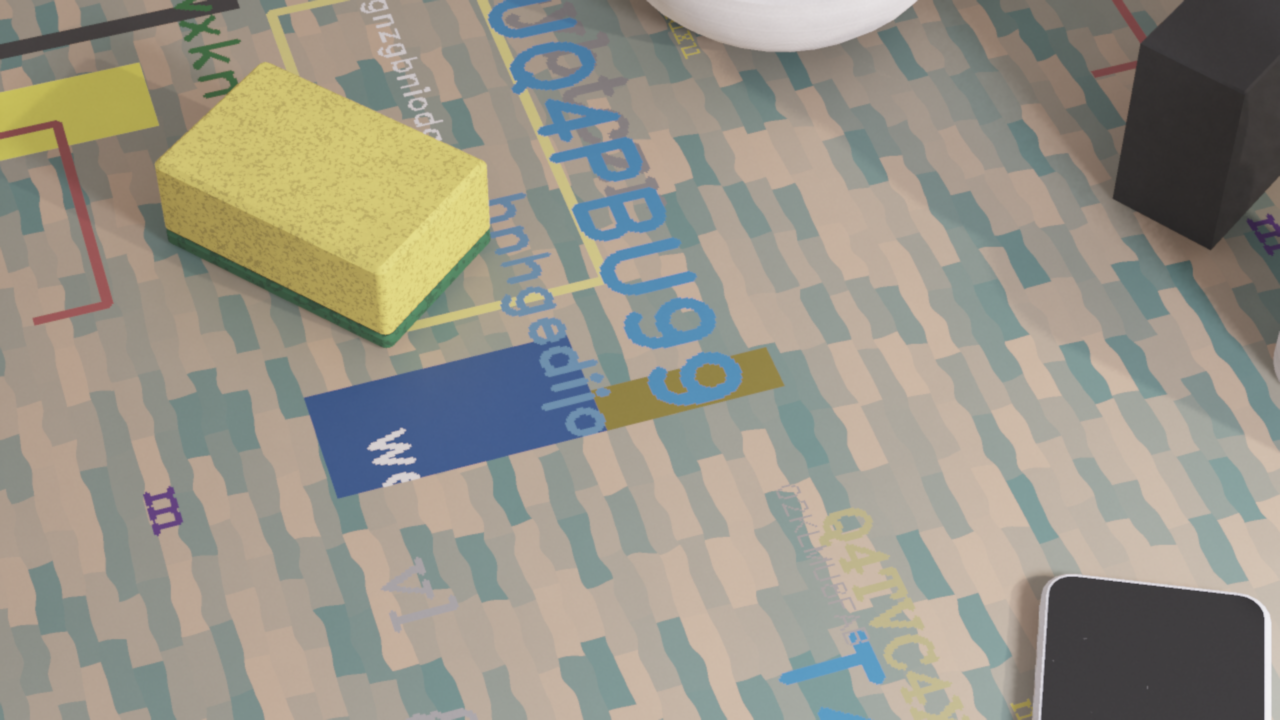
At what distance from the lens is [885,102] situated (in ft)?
3.389

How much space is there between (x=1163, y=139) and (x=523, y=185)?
222mm

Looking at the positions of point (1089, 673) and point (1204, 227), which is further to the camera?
point (1204, 227)

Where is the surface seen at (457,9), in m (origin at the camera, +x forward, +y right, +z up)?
(1.066, -0.068, 0.131)

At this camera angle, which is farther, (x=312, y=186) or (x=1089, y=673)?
(x=312, y=186)

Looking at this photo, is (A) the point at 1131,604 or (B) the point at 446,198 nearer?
(A) the point at 1131,604

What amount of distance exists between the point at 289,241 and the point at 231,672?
154mm

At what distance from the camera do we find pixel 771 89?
103.8cm

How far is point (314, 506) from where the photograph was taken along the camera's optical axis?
2.982 ft

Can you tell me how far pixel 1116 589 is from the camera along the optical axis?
87.8 cm

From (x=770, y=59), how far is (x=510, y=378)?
0.180 m

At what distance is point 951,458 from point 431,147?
20.4 centimetres

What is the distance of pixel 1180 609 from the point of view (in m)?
0.873

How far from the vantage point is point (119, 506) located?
90.9 cm

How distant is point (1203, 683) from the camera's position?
0.854m

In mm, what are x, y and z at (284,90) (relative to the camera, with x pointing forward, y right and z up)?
(980, -122, 93)

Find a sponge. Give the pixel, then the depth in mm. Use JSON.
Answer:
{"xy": [325, 203], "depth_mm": 944}

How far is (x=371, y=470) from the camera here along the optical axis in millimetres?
919
